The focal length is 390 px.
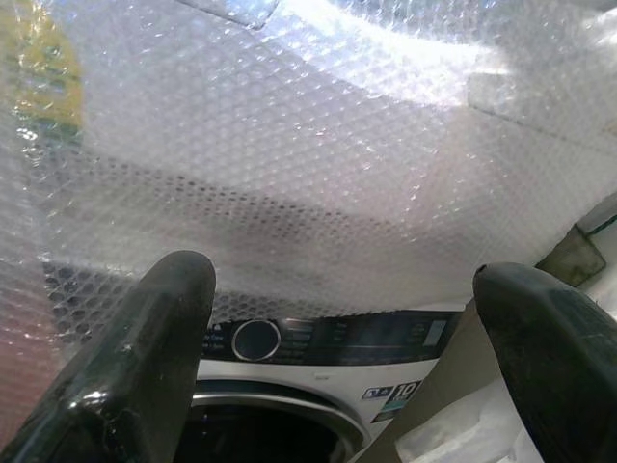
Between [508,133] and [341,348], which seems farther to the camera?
[341,348]

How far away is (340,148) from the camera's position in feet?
0.86

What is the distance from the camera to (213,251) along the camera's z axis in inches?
12.45

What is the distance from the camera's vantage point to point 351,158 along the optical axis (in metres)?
0.27

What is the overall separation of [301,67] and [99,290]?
0.735 ft

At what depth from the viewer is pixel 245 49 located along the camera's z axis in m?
0.22

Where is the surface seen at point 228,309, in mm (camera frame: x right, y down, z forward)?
(-80, 76, 372)

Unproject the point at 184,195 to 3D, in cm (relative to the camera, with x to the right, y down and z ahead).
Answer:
(-8.9, -2.4, 27.0)

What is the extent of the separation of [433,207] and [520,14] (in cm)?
14.6

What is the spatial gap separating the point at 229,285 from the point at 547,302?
0.30 m

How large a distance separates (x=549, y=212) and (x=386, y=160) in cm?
19.8

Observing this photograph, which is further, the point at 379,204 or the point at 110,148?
the point at 379,204

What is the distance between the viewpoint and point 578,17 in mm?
270

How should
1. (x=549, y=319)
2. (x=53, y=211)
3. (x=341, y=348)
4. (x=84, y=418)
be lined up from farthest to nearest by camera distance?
1. (x=341, y=348)
2. (x=53, y=211)
3. (x=549, y=319)
4. (x=84, y=418)

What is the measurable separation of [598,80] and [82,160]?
0.36 meters

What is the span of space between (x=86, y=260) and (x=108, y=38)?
0.16 meters

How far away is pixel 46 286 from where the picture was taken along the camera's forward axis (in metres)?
0.26

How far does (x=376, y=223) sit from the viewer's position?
31.3 centimetres

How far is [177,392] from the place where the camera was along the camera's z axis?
0.07 metres

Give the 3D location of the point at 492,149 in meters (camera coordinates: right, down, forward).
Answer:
(0.135, -0.061, 0.292)

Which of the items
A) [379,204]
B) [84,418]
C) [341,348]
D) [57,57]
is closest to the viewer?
[84,418]

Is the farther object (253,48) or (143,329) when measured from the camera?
(253,48)

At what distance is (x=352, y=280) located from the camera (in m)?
0.36
